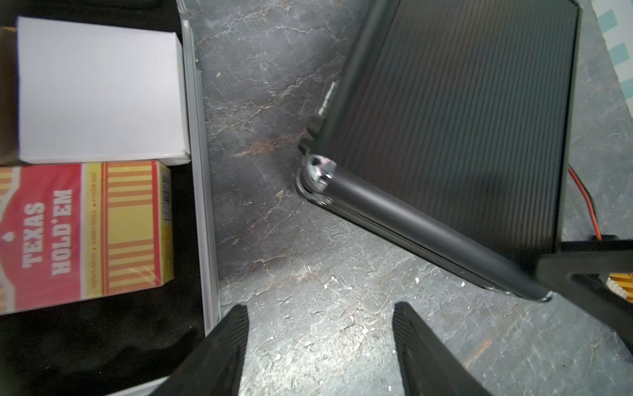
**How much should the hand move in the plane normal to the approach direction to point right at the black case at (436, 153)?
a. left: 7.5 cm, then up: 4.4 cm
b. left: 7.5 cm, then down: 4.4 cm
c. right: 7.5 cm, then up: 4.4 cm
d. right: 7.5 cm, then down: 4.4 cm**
c

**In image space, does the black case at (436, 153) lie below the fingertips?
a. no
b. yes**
a

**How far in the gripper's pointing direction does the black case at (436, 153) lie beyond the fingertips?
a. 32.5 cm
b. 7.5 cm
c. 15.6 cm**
b

